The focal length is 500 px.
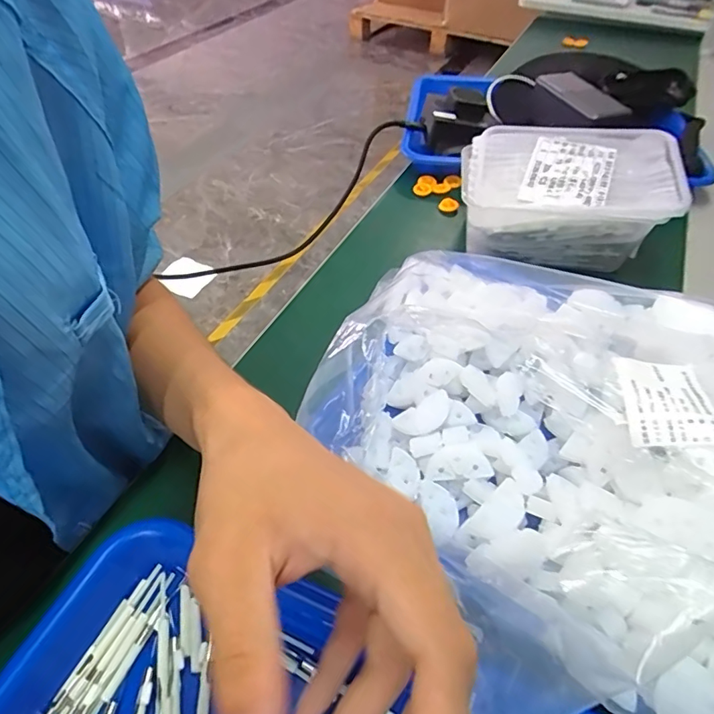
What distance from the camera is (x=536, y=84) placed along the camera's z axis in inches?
24.47

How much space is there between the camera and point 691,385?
25.3 centimetres

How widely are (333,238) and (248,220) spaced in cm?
30.3

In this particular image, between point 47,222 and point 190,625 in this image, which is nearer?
point 47,222

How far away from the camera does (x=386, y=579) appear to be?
0.501ft

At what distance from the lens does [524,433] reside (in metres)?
0.32

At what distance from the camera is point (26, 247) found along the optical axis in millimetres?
187

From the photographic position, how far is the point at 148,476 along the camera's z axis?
31.9 cm

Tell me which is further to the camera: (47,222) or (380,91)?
(380,91)

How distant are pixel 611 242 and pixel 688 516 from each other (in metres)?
0.28

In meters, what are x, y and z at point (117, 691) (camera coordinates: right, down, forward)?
(-0.110, 0.154, 0.231)

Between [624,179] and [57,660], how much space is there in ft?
1.70

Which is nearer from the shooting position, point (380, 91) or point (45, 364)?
point (45, 364)

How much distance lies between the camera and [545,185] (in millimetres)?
437

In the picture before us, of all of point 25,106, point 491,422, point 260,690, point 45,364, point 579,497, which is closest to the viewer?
point 260,690

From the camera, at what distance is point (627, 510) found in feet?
0.78

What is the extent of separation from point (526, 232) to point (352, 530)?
0.34m

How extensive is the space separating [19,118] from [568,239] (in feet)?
1.28

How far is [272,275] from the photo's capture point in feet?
4.90

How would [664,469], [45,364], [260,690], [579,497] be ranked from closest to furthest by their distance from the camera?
[260,690] < [45,364] < [664,469] < [579,497]

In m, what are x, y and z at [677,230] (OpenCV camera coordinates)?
(0.264, -0.104, 0.413)

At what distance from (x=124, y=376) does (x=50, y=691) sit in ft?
0.49

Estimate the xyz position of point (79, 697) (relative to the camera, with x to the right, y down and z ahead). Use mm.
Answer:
(-126, 154, 228)
